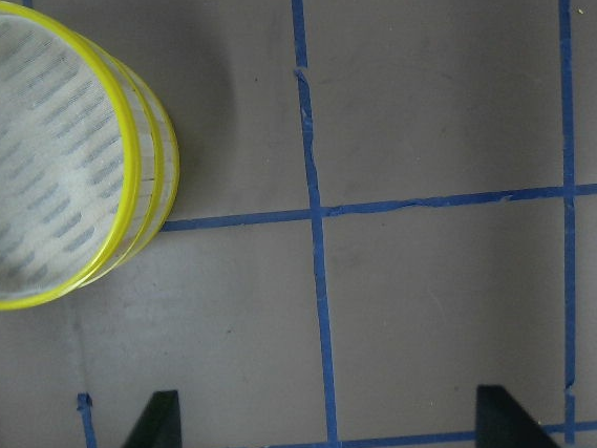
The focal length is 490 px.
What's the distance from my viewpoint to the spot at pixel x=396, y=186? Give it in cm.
The depth is 45.6 centimeters.
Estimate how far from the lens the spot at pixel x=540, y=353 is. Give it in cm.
It's roughly 47.8 centimeters from the lens.
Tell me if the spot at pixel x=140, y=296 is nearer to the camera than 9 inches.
no
